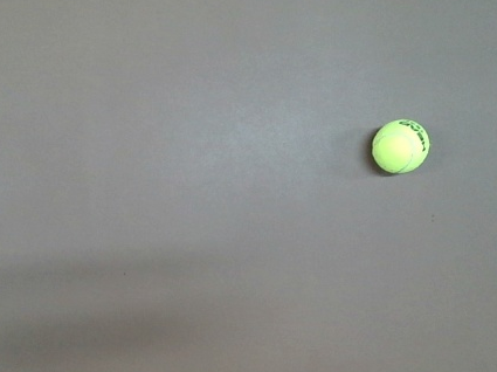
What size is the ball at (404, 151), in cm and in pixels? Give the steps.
Physical span: about 6.6 cm
Edge pixels: (381, 128), (419, 165)
Apparent span = sqrt((419 - 381)^2 + (165 - 128)^2) = 53 px
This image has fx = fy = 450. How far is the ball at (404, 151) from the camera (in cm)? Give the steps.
Distance from the camera = focal length * physical span / apparent span = 450 * 6.6 / 53 = 56.0 cm
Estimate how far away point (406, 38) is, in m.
0.59
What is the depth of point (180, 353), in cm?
65.8
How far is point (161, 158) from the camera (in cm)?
61.8
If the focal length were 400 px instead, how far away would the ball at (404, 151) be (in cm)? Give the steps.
Distance from the camera = focal length * physical span / apparent span = 400 * 6.6 / 53 = 49.8 cm
